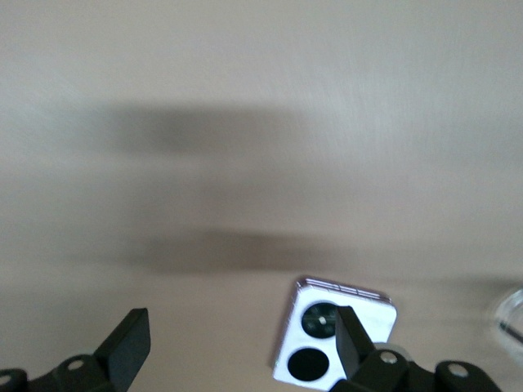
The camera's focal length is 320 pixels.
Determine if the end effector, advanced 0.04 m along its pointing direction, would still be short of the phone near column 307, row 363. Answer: Yes.
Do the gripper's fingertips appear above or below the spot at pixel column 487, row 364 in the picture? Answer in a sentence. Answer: The gripper's fingertips appear above the spot at pixel column 487, row 364 in the picture.
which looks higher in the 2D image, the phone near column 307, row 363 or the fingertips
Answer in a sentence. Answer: In the 2D image, the fingertips appear higher than the phone near column 307, row 363.
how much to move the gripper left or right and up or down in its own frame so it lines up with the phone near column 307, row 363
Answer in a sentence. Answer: The sideways and vertical offset from the gripper's axis to the phone near column 307, row 363 is 0.046 m to the right and 0.081 m down.
